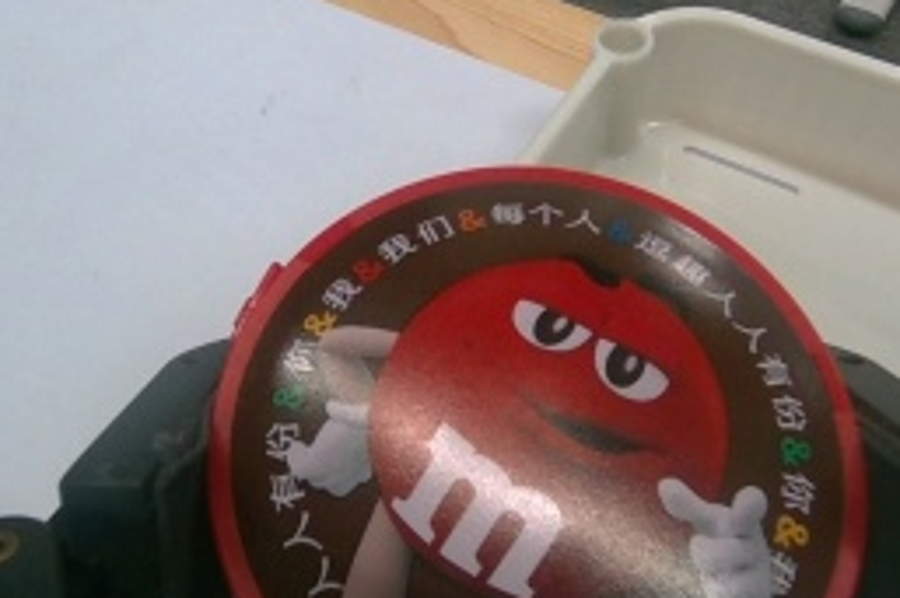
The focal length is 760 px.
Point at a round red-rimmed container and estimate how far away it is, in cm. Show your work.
Location: (537, 480)
Edge pixels: (211, 463), (859, 463)
Span in pixels = 859 - 211 = 648 px
True span ≈ 6.4 cm
Depth = focal length * true span / span in pixels = 760 * 6.4 / 648 = 7.5 cm
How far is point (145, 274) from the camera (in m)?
0.22
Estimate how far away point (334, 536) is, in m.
0.07
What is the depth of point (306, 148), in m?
0.24
